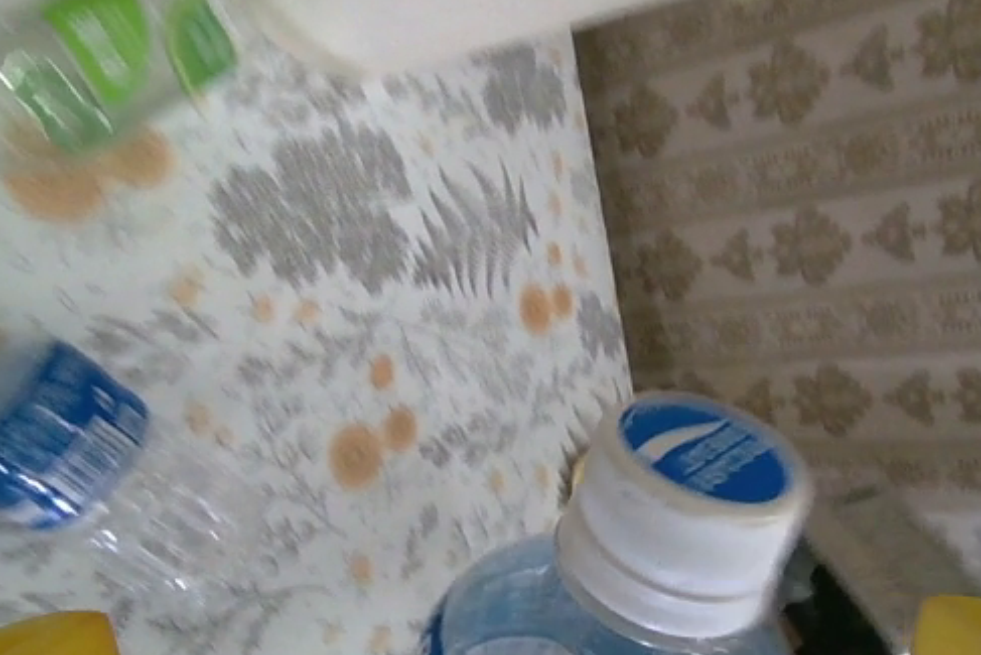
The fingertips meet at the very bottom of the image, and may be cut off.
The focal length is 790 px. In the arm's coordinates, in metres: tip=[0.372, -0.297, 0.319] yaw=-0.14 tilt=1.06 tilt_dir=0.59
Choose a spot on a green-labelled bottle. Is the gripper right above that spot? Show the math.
Green-labelled bottle: at (117, 43)
Where the gripper would land: left of the image
Error right in the image ~ 0.056 m
Error up in the image ~ 0.196 m
Image right, in the arm's axes = (cos(yaw), sin(yaw)) = (cos(-0.14), sin(-0.14)) = (0.990, -0.140)
Image up, in the arm's axes = (-sin(yaw), cos(yaw)) = (0.140, 0.990)
Move = error right * image right + error up * image up = 0.056 * (0.990, -0.140) + 0.196 * (0.140, 0.990) = (0.083, 0.186) m
Goal = tip + move = (0.372, -0.297) + (0.083, 0.186) = (0.455, -0.111) m
Length of the move = sqrt(0.083**2 + 0.186**2) = 0.204 m
Lined up (within 0.02 m)? 0.204 >= 0.02, so no
